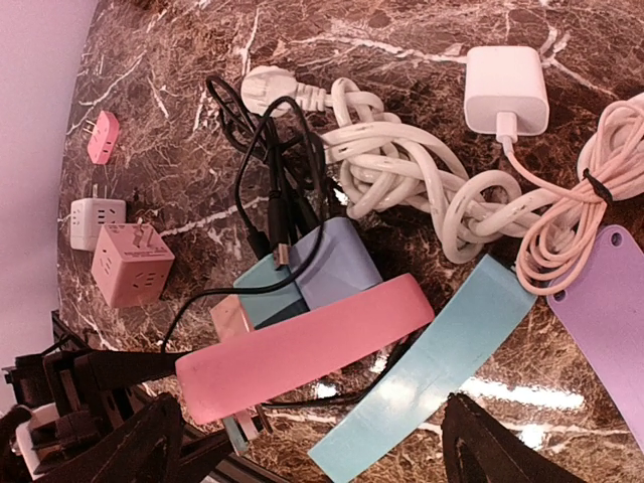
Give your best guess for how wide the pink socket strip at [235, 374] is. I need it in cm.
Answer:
2.9cm.
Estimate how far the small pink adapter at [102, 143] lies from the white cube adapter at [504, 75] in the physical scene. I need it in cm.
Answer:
44.3cm.
